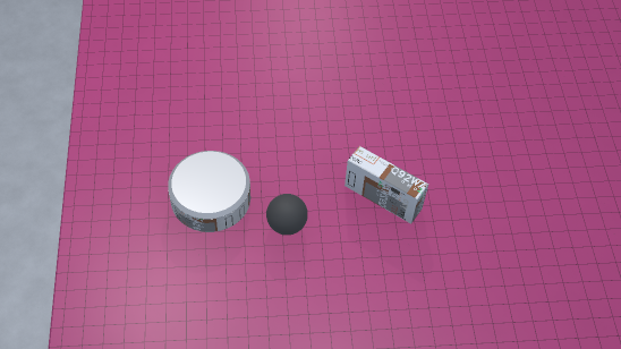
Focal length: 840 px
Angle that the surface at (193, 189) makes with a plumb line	90°
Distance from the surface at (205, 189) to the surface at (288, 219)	9.2 cm
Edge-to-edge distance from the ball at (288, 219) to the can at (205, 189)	2.3 cm
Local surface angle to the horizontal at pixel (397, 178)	1°
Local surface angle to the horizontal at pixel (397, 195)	89°
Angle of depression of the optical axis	56°
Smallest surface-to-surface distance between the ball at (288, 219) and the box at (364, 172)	5.8 cm
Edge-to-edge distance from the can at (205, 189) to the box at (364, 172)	10.2 cm
